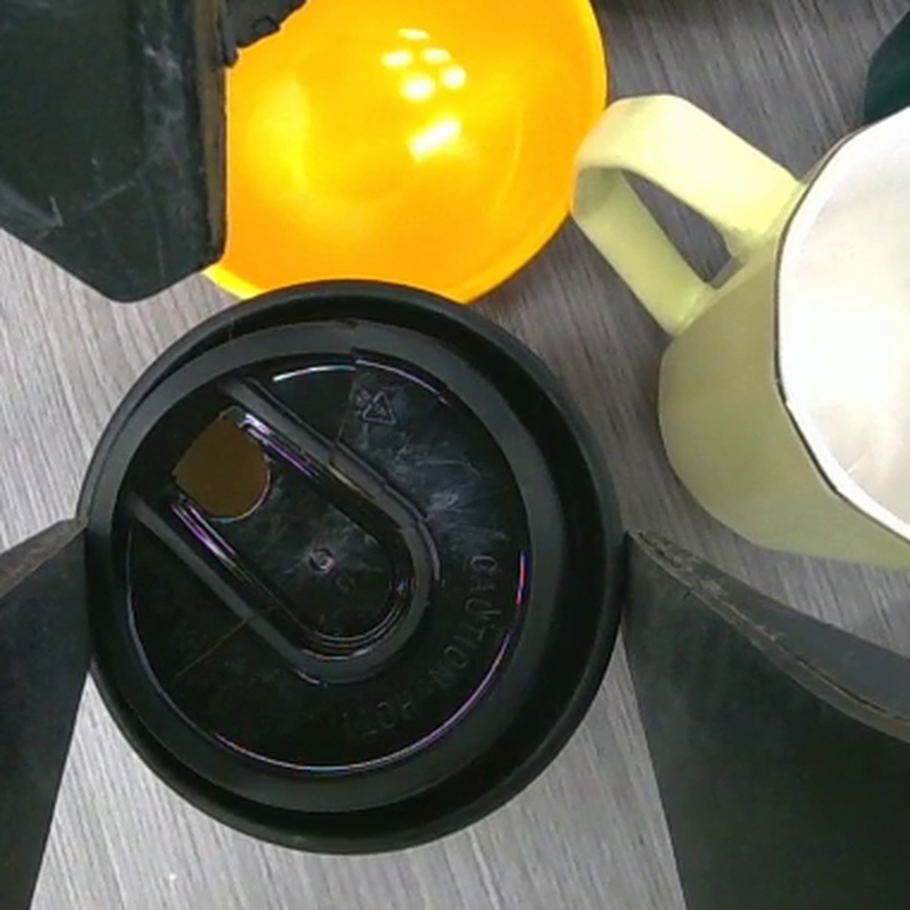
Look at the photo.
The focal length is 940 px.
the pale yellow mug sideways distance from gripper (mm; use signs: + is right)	+118
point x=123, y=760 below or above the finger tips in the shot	below
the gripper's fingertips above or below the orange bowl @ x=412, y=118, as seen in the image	below
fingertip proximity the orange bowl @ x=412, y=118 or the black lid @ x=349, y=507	black lid
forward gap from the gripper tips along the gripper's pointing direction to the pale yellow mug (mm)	67
